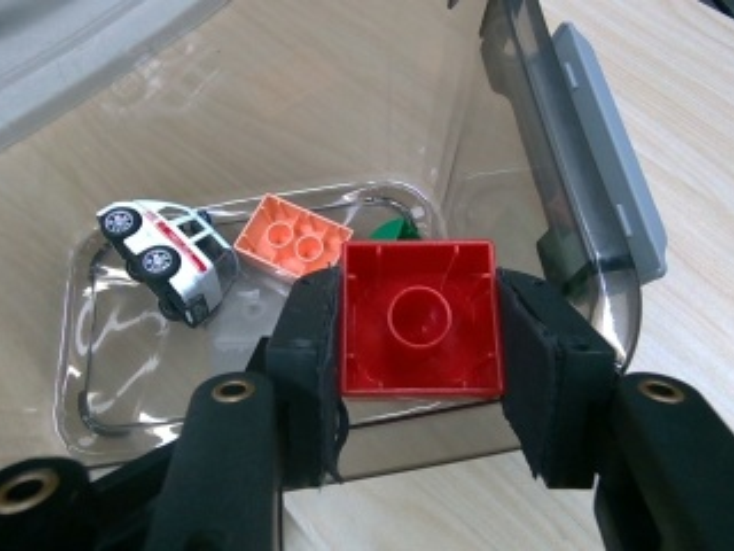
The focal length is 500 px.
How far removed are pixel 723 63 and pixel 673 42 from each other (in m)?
0.031

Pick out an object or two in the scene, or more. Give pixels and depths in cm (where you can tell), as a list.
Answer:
- white toy car (168, 260): 21.1 cm
- red block (418, 317): 10.6 cm
- clear bin (531, 138)
- orange block (294, 237): 23.2 cm

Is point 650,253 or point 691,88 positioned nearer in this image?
point 650,253

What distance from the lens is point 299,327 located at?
8.2 cm

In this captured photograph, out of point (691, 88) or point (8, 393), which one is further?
point (691, 88)

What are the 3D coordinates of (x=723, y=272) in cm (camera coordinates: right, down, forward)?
(17.6, -0.2, 24.1)

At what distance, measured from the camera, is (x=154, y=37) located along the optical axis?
12.33 inches

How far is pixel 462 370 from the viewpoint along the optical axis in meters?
0.097

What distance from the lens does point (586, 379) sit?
73 mm

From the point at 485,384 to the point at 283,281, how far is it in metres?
0.168

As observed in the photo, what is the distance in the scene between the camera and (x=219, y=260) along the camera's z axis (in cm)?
22.2

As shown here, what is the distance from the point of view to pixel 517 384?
0.087 m

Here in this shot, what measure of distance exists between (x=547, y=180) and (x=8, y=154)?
0.311 meters

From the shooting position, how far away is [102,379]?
0.242 meters

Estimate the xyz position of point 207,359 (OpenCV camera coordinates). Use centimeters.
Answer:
(-7.7, 4.0, 24.2)

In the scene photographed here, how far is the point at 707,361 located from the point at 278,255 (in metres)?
0.204

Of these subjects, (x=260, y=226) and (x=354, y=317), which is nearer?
(x=354, y=317)

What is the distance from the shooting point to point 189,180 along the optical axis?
28.0 cm
